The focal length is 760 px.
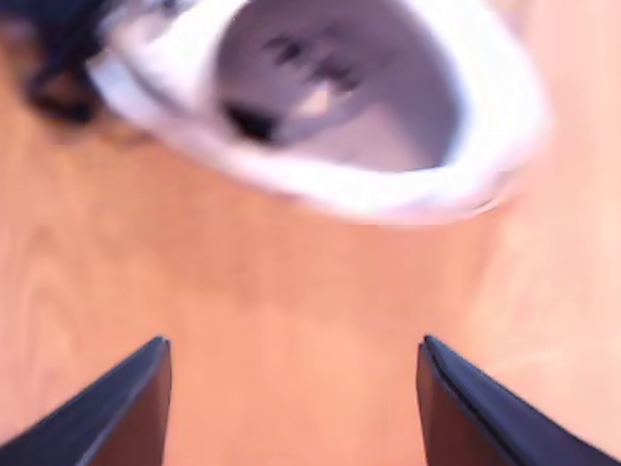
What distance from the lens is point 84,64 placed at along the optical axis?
247 mm

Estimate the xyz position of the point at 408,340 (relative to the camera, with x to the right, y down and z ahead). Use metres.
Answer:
(0.039, 0.043, 0.304)

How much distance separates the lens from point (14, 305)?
0.345 metres

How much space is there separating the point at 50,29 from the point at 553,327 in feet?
0.689

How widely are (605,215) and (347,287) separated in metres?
0.100

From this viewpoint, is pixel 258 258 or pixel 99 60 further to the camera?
pixel 258 258

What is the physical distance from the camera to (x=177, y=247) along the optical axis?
1.054 feet

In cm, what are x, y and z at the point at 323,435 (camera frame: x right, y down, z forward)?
(0.5, 8.4, 32.0)

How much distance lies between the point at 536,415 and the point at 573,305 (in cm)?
19.5

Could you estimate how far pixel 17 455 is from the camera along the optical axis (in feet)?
0.296

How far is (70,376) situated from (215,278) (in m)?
0.086

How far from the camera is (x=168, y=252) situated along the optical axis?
1.058ft

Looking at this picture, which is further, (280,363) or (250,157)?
(280,363)

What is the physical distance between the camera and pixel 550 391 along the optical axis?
0.295 metres

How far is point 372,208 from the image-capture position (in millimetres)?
240

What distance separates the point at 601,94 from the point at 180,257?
0.177m

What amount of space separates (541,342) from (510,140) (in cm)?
9.2

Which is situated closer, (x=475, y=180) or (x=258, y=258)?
(x=475, y=180)

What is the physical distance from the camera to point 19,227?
0.337m

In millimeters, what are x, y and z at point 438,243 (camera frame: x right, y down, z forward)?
(49, 4, 295)

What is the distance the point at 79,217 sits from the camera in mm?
329
